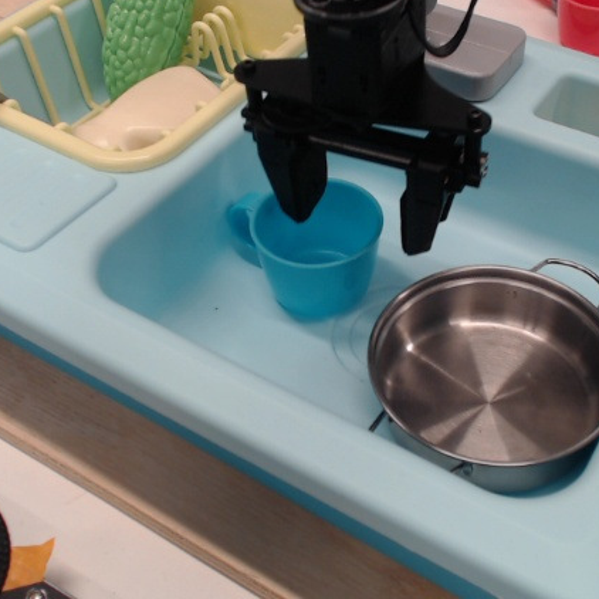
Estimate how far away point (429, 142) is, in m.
0.317
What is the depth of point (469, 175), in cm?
32.1
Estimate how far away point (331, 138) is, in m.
0.336
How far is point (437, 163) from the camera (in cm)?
31.4
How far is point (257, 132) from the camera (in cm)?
33.6
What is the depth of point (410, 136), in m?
0.331
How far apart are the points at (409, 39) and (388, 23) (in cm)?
2.5
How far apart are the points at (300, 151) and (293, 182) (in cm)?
1.3
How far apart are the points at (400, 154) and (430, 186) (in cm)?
1.9
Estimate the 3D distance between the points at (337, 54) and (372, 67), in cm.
1.3
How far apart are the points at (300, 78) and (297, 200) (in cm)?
5.4
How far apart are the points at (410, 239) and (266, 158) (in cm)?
6.6
